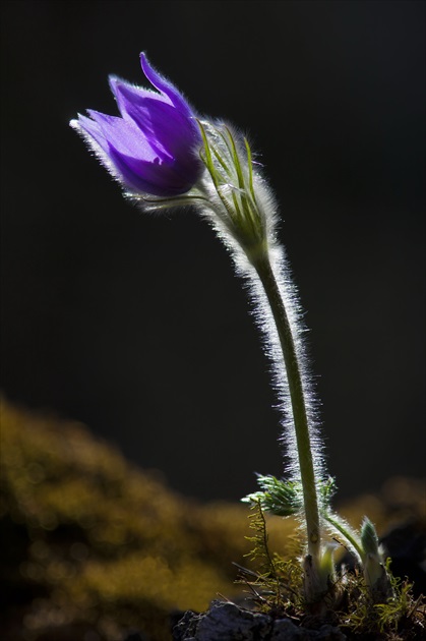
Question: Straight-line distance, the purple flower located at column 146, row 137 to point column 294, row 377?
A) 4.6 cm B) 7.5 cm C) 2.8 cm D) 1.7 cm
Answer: B

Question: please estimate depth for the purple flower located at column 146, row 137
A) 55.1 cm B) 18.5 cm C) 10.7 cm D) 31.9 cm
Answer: D

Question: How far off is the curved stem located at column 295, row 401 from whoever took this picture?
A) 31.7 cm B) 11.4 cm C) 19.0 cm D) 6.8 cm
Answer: A

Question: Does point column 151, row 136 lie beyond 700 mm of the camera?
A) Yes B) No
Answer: B

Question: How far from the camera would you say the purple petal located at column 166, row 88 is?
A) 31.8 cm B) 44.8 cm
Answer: A

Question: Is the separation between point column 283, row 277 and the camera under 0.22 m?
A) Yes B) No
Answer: B

